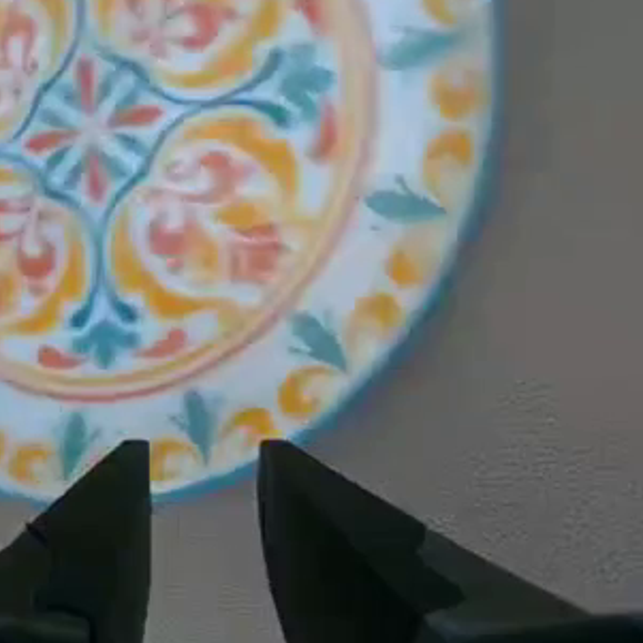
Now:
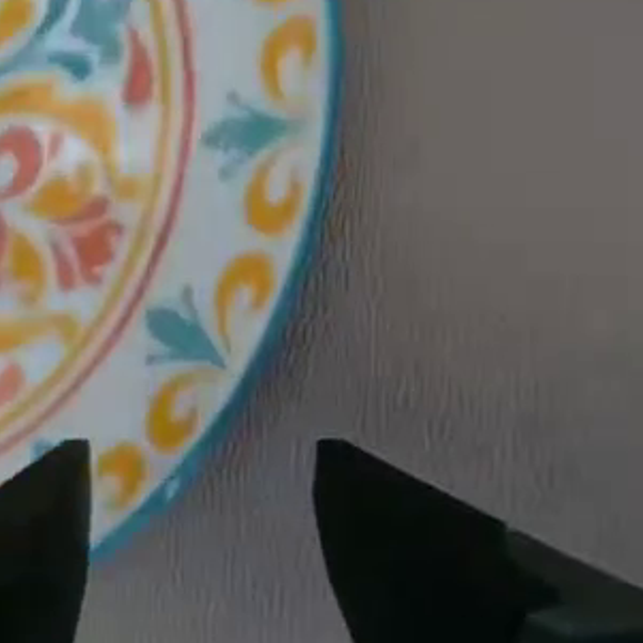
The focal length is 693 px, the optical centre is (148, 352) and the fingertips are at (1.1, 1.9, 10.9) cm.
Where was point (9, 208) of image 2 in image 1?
[201, 211]
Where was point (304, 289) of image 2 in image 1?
[422, 334]
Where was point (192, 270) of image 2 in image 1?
[335, 295]
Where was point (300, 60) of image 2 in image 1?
[456, 165]
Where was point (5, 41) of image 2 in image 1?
[224, 81]
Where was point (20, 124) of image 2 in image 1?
[223, 150]
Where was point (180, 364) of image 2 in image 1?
[313, 360]
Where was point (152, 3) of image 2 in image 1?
[349, 84]
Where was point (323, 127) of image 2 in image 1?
[461, 221]
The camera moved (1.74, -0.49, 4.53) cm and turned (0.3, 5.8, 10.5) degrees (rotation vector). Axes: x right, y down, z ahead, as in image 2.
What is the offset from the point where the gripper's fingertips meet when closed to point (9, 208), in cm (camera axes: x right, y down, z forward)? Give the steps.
In image 1: (201, 211)
Lens distortion: small
Without the rotation = (201, 211) rotated by (-0.3, -5.8, -10.5) degrees = (105, 214)
Shift in x = 105 - 9 = 96 px
Pixels from centre = 105 - 148 = -43 px
Depth = (focal length * move right - pixels from centre * move ahead) / shift = (693 * 1.74 - (-43) * 4.53) / 96 = (1205.82 - (-194.79)) / 96 = 1400.61 / 96 = 14.6 cm
Right of the camera = (x - centre x) * depth / focal length = (9 - 148) * 14.6 / 693 = -2.9 cm
Down from the camera = (y - centre y) * depth / focal length = (208 - 352) * 14.6 / 693 = -3.0 cm
From the fingertips = (right, down, depth) - fingertips = (-2.9, -3.0, 14.6) - (1.1, 1.9, 10.9) = (-4.0, -4.9, 3.7) cm
Would the fingertips close on that exact spot? no
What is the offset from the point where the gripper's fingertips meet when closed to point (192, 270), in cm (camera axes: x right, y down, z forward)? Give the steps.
In image 1: (335, 295)
Lens distortion: small
Without the rotation = (335, 295) rotated by (-0.3, -5.8, -10.5) degrees = (249, 274)
Shift in x = 249 - 192 = 57 px
Pixels from centre = 249 - 148 = 101 px
Depth = (focal length * move right - pixels from centre * move ahead) / shift = (693 * 1.74 - 101 * 4.53) / 57 = (1205.82 - 457.53) / 57 = 748.29 / 57 = 13.1 cm
Right of the camera = (x - centre x) * depth / focal length = (192 - 148) * 13.1 / 693 = 0.8 cm
Down from the camera = (y - centre y) * depth / focal length = (270 - 352) * 13.1 / 693 = -1.6 cm
From the fingertips = (right, down, depth) - fingertips = (0.8, -1.6, 13.1) - (1.1, 1.9, 10.9) = (-0.3, -3.5, 2.2) cm
Would the fingertips close on that exact spot? no
